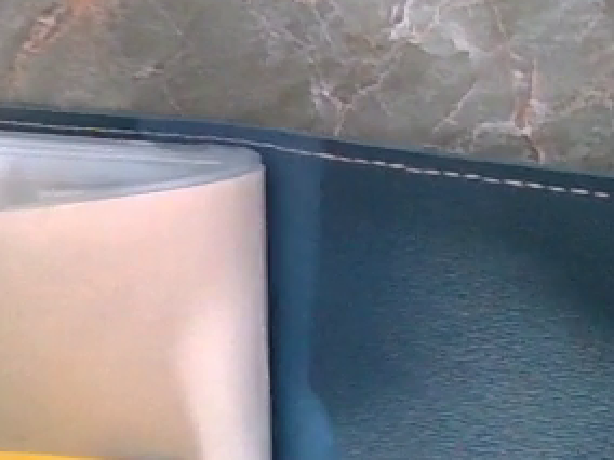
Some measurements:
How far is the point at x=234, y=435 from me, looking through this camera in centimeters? Approximately 12.8 cm.
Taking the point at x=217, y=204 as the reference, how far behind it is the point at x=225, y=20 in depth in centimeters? Approximately 2.8 cm.
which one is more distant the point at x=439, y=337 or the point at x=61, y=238 The point at x=439, y=337.
